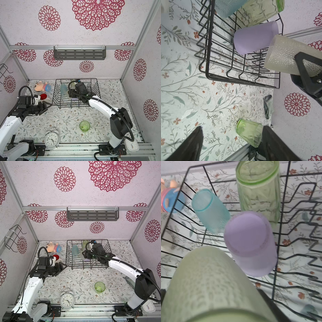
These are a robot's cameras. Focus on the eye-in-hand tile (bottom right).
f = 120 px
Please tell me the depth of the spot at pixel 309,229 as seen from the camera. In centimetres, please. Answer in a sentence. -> The spot at pixel 309,229 lies at roughly 30.3 cm from the camera.
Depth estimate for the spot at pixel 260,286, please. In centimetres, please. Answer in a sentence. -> Seen from the camera, the spot at pixel 260,286 lies at a depth of 28.2 cm.
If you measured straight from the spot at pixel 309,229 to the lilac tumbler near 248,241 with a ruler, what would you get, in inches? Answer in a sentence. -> A string stretched from the spot at pixel 309,229 to the lilac tumbler near 248,241 would measure 8.1 in.
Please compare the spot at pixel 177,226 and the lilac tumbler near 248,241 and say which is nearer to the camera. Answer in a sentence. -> Checking the spot at pixel 177,226 against the lilac tumbler near 248,241, the one with less depth is the lilac tumbler near 248,241.
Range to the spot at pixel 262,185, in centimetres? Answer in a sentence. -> The depth of the spot at pixel 262,185 is 16.9 cm.
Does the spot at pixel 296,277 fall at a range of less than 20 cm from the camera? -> Nope.
